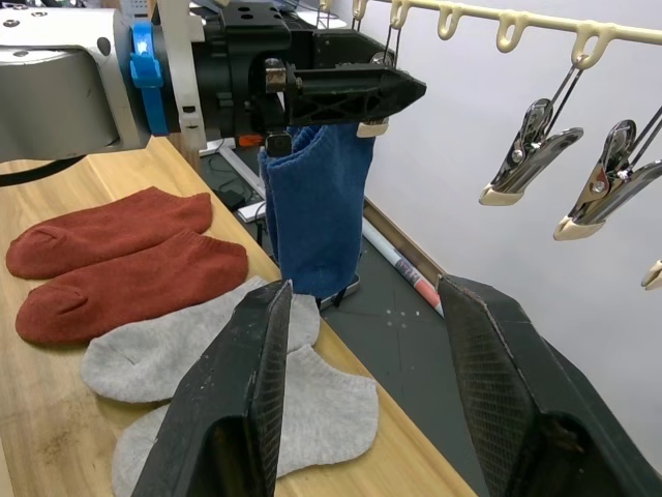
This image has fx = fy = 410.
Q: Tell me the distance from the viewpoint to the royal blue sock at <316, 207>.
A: From the viewpoint of this photo, the royal blue sock at <316, 207> is 36.4 cm away.
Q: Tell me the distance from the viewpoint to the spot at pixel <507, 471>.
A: From the viewpoint of this photo, the spot at pixel <507, 471> is 6.5 cm away.
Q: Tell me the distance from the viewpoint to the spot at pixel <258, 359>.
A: From the viewpoint of this photo, the spot at pixel <258, 359> is 6.8 cm away.
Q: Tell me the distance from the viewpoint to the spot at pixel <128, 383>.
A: From the viewpoint of this photo, the spot at pixel <128, 383> is 30.5 cm away.
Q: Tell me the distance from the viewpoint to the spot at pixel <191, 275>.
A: From the viewpoint of this photo, the spot at pixel <191, 275> is 40.8 cm away.
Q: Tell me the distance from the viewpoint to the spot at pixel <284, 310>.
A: From the viewpoint of this photo, the spot at pixel <284, 310> is 9.3 cm away.
